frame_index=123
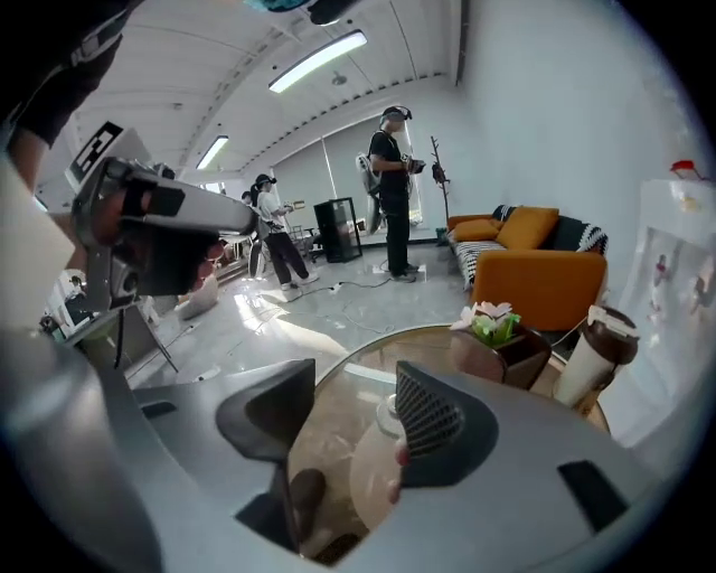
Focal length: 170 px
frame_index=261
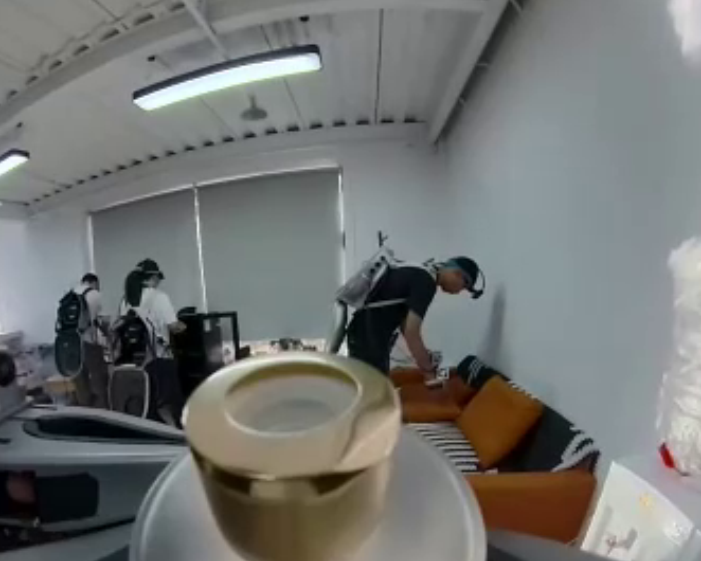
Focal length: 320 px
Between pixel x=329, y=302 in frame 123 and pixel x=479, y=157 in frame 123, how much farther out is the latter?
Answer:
0.29 m
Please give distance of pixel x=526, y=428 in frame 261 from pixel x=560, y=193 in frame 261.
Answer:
1.10 m
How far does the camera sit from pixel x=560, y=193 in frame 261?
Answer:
1.39 m
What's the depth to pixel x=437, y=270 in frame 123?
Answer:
1.84 m
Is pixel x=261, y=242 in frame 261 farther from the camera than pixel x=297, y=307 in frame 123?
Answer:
yes
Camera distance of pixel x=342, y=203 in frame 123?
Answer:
2.62 m
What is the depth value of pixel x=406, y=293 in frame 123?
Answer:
1.51 m
